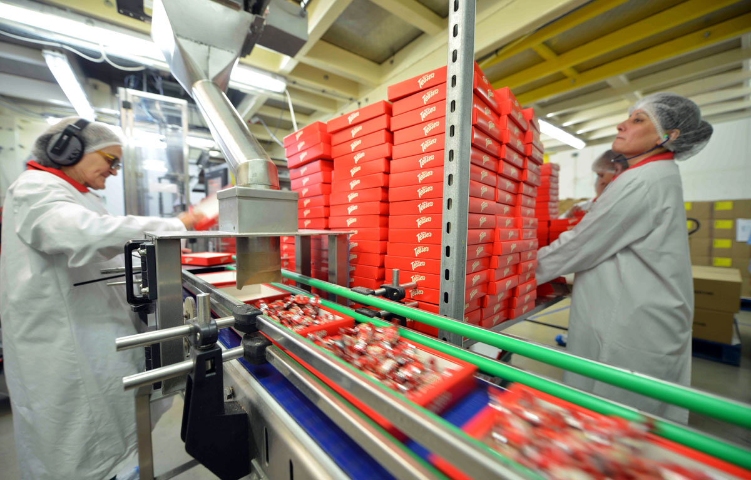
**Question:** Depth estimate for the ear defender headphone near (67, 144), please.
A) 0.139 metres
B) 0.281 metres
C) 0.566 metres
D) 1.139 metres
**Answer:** D) 1.139 metres

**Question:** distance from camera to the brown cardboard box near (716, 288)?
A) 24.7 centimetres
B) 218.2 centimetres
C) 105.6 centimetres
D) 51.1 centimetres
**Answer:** B) 218.2 centimetres

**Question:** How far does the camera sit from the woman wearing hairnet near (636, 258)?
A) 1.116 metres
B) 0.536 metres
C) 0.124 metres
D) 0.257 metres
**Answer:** A) 1.116 metres

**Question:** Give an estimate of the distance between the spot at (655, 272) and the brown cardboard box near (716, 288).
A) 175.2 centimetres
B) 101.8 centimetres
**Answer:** A) 175.2 centimetres

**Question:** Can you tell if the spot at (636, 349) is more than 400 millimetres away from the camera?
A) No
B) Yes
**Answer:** B) Yes

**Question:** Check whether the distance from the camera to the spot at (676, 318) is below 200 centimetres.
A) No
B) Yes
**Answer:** B) Yes

